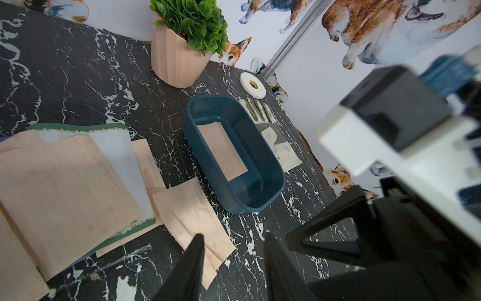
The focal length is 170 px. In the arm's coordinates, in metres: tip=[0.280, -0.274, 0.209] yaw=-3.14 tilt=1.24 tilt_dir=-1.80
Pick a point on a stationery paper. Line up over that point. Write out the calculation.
Stationery paper: pixel (69, 203)
Spot straight below the gripper: (151, 274)
Offset right in the picture ~ -0.115 m
Offset up in the picture ~ 0.057 m
Picture right, in the arm's axes = (cos(yaw), sin(yaw)) = (cos(-3.14), sin(-3.14)) = (-1.000, -0.002)
Picture up, in the arm's axes = (-sin(yaw), cos(yaw)) = (0.002, -1.000)
Move = offset right * picture right + offset up * picture up = -0.115 * (-1.000, -0.002) + 0.057 * (0.002, -1.000) = (0.115, -0.057) m
Goal = tip + move = (0.280, -0.274) + (0.115, -0.057) = (0.395, -0.331) m
Distance to move = sqrt(0.115**2 + (-0.057)**2) = 0.128 m
Lined up already (within 0.02 m)? 0.128 >= 0.02, so no
